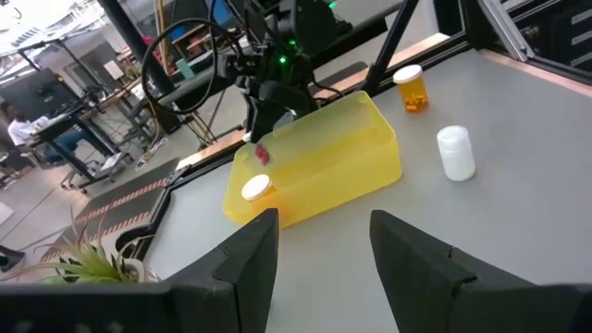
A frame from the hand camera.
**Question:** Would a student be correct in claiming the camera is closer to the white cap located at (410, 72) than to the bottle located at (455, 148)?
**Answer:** no

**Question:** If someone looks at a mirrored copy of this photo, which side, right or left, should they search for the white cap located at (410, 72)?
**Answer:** left

